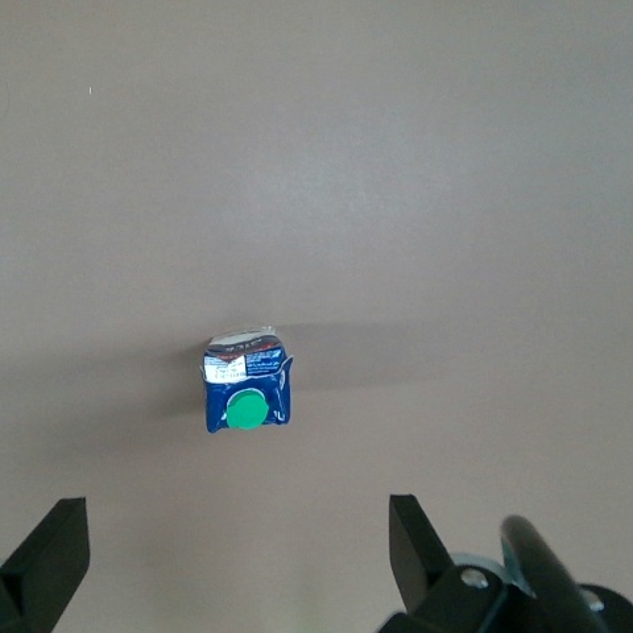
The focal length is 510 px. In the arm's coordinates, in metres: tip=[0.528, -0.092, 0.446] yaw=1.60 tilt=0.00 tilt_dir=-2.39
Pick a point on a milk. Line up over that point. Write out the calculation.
Milk: at (247, 384)
Spot straight below the gripper: (256, 357)
Offset right in the image: about -0.008 m
Offset up in the image: about -0.022 m
Image right, in the arm's axes = (cos(yaw), sin(yaw)) = (cos(1.60), sin(1.60)) = (-0.029, 1.000)
Image up, in the arm's axes = (-sin(yaw), cos(yaw)) = (-1.000, -0.029)
Move = offset right * image right + offset up * image up = -0.008 * (-0.029, 1.000) + (-0.022) * (-1.000, -0.029) = (0.022, -0.007) m
Goal = tip + move = (0.528, -0.092) + (0.022, -0.007) = (0.550, -0.099) m
Distance to move = sqrt(0.022^2 + (-0.007)^2) = 0.023 m
Already lined up (within 0.02 m)? 0.023 >= 0.02, so no
